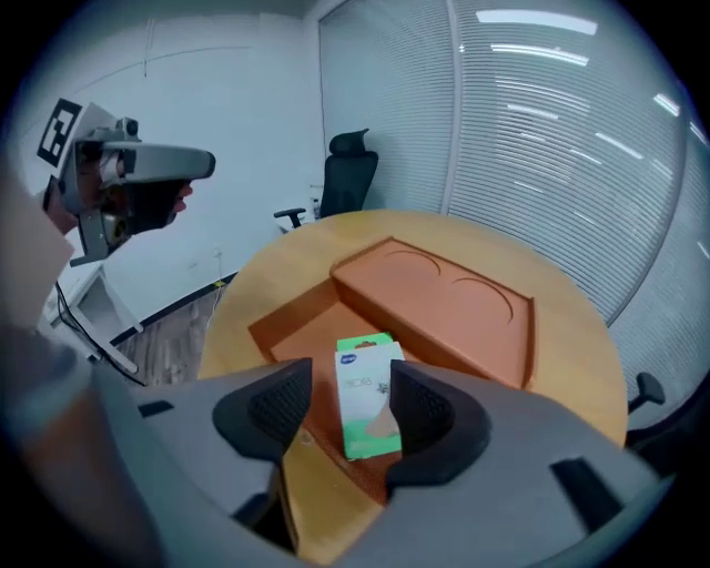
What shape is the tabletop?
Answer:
Round
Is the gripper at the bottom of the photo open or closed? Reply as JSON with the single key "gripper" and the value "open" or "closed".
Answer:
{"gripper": "open"}
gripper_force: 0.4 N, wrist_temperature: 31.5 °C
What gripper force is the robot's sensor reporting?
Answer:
0.4 N
What distance separates the point at (221, 161) from the camera (meters)? A rough figure will do.
Answer:
0.99 m
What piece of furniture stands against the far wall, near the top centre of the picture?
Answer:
A black office chair
